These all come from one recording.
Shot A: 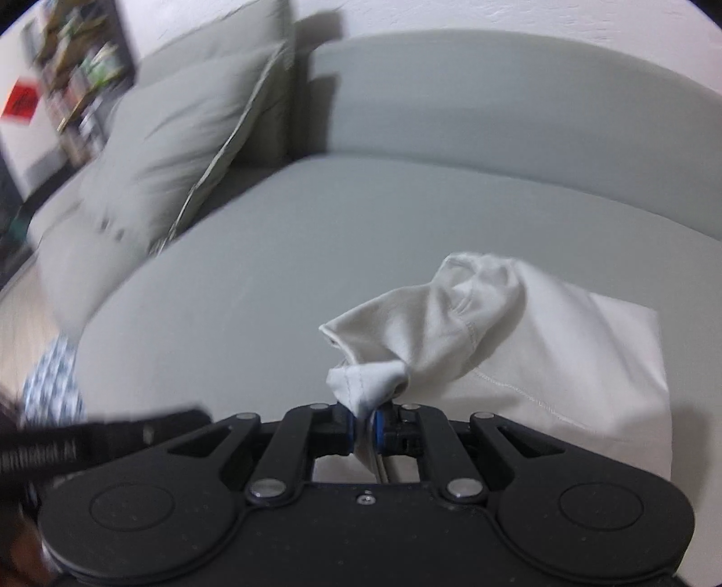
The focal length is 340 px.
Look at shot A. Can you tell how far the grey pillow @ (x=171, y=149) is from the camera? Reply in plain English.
I'd estimate 47.1 centimeters.
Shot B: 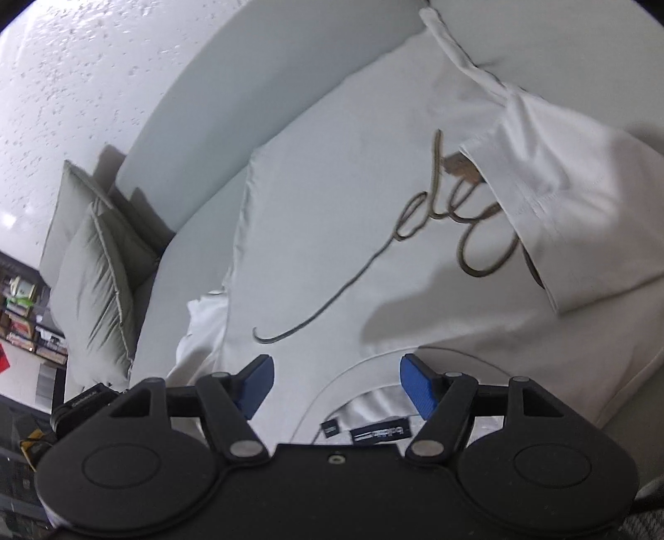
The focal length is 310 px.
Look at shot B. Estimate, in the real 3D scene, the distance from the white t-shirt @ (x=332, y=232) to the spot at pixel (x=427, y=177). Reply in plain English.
Around 10.2 centimeters.
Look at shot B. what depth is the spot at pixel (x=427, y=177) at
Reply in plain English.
Maybe 24.0 centimeters.
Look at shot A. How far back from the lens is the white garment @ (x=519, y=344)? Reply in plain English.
The camera is 21.0 centimeters from the white garment @ (x=519, y=344).
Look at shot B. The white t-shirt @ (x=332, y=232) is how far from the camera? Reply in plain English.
It's roughly 28.8 centimeters from the lens.
